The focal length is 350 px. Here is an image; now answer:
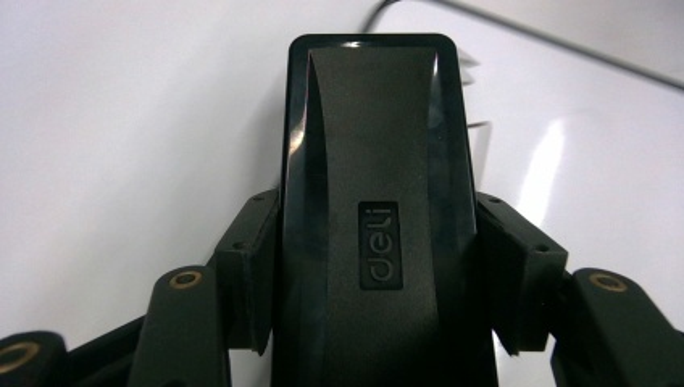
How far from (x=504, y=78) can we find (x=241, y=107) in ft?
0.34

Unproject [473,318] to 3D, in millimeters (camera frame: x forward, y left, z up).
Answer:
(73, -28, -26)

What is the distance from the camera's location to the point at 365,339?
0.07m

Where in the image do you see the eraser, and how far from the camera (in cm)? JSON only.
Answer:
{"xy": [375, 162], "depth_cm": 8.3}

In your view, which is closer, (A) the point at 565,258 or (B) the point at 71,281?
(A) the point at 565,258

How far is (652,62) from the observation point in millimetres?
148

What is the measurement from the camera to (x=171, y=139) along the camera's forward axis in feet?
0.43

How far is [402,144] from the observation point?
8.5cm

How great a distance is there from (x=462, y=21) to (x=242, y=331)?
0.15 metres

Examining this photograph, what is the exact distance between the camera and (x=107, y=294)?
115 mm

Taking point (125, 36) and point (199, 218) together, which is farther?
point (125, 36)

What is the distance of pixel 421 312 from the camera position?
7.4cm

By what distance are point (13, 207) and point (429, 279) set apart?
0.475 feet

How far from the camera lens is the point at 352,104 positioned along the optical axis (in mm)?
87

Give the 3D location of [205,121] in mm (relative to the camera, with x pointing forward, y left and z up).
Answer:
(135, 53, 28)

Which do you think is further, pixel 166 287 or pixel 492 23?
pixel 492 23

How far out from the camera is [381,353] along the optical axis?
0.07 m
